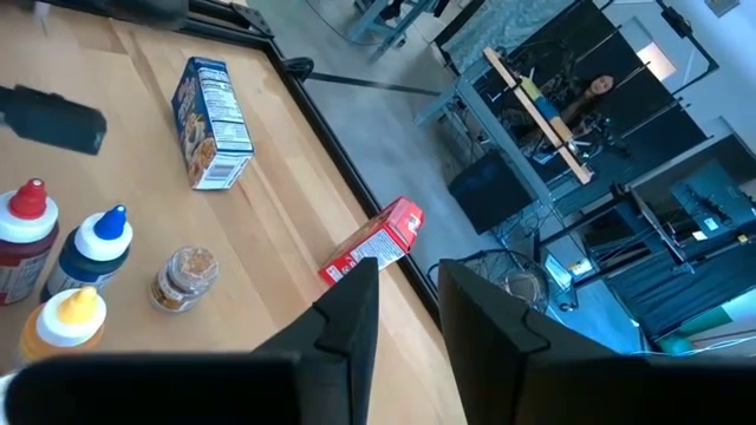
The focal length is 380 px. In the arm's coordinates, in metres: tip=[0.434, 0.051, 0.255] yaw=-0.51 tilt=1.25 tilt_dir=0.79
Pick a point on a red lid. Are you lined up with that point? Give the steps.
Red lid: at (27, 204)
Going straight down, the gripper lands: below the image
Error right in the image ≈ -0.120 m
Error up in the image ≈ 0.079 m
Image right, in the arm's axes = (cos(yaw), sin(yaw)) = (cos(-0.51), sin(-0.51)) = (0.873, -0.488)
Image up, in the arm's axes = (-sin(yaw), cos(yaw)) = (0.488, 0.873)
Move = error right * image right + error up * image up = -0.120 * (0.873, -0.488) + 0.079 * (0.488, 0.873) = (-0.066, 0.128) m
Target = tip + move = (0.434, 0.051) + (-0.066, 0.128) = (0.368, 0.179) m
Length of the move = sqrt((-0.066)^2 + 0.128^2) = 0.144 m
Lined up (within 0.02 m)? 0.144 >= 0.02, so no
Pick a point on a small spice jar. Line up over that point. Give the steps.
Small spice jar: at (187, 275)
Going straight down, the gripper lands: below the image
Error right in the image ≈ -0.025 m
Error up in the image ≈ 0.109 m
Image right, in the arm's axes = (cos(yaw), sin(yaw)) = (cos(-0.51), sin(-0.51)) = (0.873, -0.488)
Image up, in the arm's axes = (-sin(yaw), cos(yaw)) = (0.488, 0.873)
Move = error right * image right + error up * image up = -0.025 * (0.873, -0.488) + 0.109 * (0.488, 0.873) = (0.031, 0.107) m
Target = tip + move = (0.434, 0.051) + (0.031, 0.107) = (0.465, 0.158) m
Length of the move = sqrt(0.031^2 + 0.107^2) = 0.111 m
Lined up to begin with (within 0.02 m)? 0.111 >= 0.02, so no
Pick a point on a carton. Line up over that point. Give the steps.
Carton: at (382, 240)
Going straight down, the gripper lands: below the image
Error right in the image ≈ 0.133 m
Error up in the image ≈ 0.200 m
Image right, in the arm's axes = (cos(yaw), sin(yaw)) = (cos(-0.51), sin(-0.51)) = (0.873, -0.488)
Image up, in the arm's axes = (-sin(yaw), cos(yaw)) = (0.488, 0.873)
Move = error right * image right + error up * image up = 0.133 * (0.873, -0.488) + 0.200 * (0.488, 0.873) = (0.214, 0.110) m
Target = tip + move = (0.434, 0.051) + (0.214, 0.110) = (0.648, 0.161) m
Length of the move = sqrt(0.214^2 + 0.110^2) = 0.241 m
Lined up to begin with (within 0.02 m)? 0.241 >= 0.02, so no
